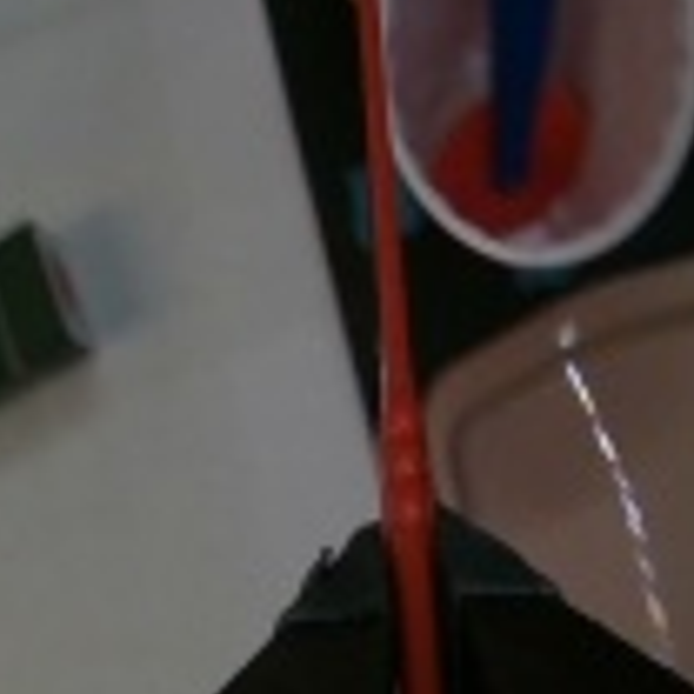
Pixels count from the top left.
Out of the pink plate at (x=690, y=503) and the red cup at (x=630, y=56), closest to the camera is the red cup.
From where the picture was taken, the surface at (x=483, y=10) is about 39 centimeters away.
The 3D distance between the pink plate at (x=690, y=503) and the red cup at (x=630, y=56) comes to 14 centimeters.
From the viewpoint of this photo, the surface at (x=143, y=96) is 43 centimeters away.
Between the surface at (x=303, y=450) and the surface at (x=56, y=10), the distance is 17 centimeters.
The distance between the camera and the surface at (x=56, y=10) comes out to 43 centimeters.
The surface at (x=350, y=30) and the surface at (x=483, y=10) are 6 centimeters apart.
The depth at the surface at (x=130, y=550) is 41 centimeters.
